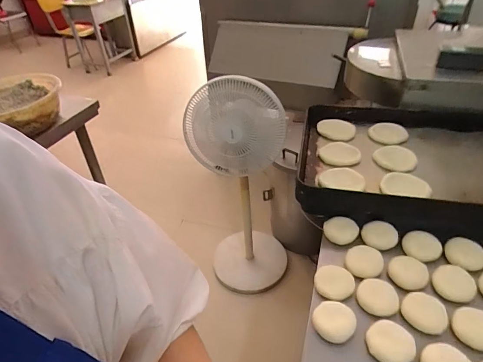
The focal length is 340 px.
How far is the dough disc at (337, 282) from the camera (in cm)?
61.4
